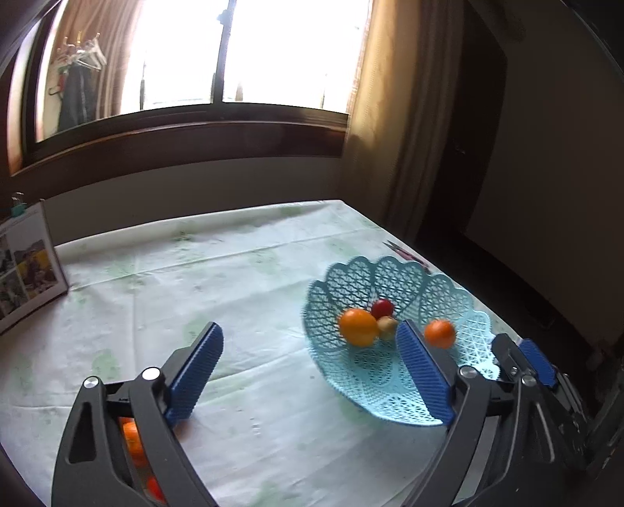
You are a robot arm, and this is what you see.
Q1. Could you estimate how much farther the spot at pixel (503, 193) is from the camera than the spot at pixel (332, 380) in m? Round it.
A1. About 1.52 meters.

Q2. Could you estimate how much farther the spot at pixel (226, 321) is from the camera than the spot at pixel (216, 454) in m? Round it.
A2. About 0.12 meters.

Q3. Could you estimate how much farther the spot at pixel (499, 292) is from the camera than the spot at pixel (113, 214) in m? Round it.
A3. About 1.01 meters.

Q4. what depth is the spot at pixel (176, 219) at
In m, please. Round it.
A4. About 0.37 meters.

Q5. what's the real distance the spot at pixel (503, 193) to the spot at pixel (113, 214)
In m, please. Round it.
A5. About 2.73 meters.

